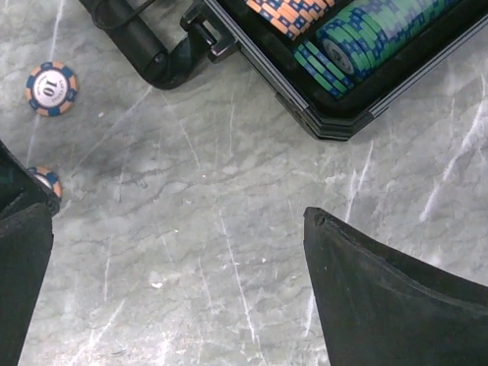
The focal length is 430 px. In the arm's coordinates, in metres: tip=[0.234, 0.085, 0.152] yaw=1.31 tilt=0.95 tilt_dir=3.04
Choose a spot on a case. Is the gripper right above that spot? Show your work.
Case: at (225, 30)
Going straight down, the gripper lands at: (230, 201)
Offset right in the image: about 0.004 m
Offset up in the image: about 0.100 m
Image right, in the arm's axes = (cos(yaw), sin(yaw)) = (cos(1.31), sin(1.31)) = (0.258, 0.966)
Image up, in the arm's axes = (-sin(yaw), cos(yaw)) = (-0.966, 0.258)
Move = offset right * image right + offset up * image up = 0.004 * (0.258, 0.966) + 0.100 * (-0.966, 0.258) = (-0.096, 0.030) m
New position = tip + move = (0.234, 0.085) + (-0.096, 0.030) = (0.138, 0.115) m
Distance to move = sqrt((-0.096)^2 + 0.030^2) = 0.101 m
Lined up (within 0.02 m)? 0.101 >= 0.02, so no
